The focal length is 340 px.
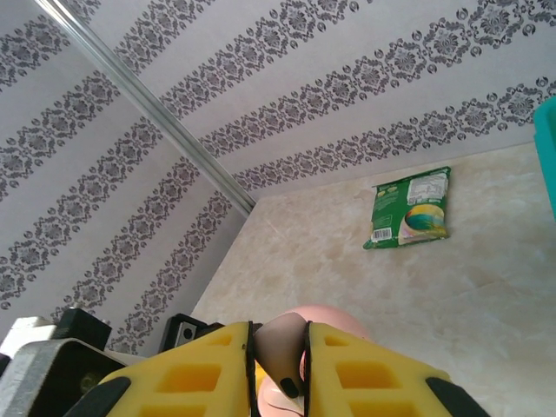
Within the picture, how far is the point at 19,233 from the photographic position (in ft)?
2.10

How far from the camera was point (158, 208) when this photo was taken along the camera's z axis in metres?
0.84

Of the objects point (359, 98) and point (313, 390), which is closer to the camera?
point (313, 390)

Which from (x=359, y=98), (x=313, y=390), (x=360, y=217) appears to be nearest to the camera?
(x=313, y=390)

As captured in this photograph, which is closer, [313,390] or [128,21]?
[313,390]

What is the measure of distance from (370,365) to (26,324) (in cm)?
15.6

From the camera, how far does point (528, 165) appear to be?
50.2 centimetres

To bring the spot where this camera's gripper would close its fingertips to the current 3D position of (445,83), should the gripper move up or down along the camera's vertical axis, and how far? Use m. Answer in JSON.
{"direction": "up", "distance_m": 0.231}

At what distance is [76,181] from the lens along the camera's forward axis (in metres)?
0.72

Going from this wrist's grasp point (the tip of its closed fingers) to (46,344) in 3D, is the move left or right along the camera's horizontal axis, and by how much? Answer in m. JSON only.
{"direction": "left", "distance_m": 0.088}

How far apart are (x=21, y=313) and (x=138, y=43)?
0.58 m

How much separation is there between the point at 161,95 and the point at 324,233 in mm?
514

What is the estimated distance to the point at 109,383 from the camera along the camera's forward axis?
6.2 cm

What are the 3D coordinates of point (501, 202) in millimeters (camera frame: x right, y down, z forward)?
(322, -13, 488)

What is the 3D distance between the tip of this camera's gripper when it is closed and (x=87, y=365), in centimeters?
9.1

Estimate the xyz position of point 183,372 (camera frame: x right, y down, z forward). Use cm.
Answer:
(-1.9, 3.3, 7.0)

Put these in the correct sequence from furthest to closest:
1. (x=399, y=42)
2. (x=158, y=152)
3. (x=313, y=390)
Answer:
(x=158, y=152) > (x=399, y=42) > (x=313, y=390)

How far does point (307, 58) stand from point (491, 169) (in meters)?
0.35

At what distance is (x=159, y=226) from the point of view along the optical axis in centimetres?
83.7

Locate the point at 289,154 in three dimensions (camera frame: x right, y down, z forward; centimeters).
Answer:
(2.7, -13.4, 79.2)

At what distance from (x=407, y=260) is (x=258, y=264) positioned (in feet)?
1.14

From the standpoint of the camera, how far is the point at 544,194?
45.6cm

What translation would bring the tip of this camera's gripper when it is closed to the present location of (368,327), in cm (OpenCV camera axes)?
(12.9, 13.0, 39.4)

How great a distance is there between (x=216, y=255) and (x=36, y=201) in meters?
0.44

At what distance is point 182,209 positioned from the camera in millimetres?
885

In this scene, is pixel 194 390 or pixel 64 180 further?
pixel 64 180

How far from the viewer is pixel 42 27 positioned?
70.2 centimetres
